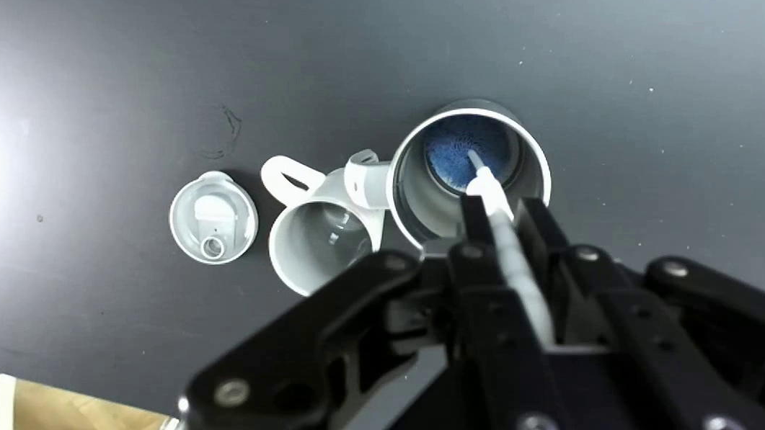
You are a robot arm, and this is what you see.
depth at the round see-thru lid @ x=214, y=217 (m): 0.528
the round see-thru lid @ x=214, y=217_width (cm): 8.7
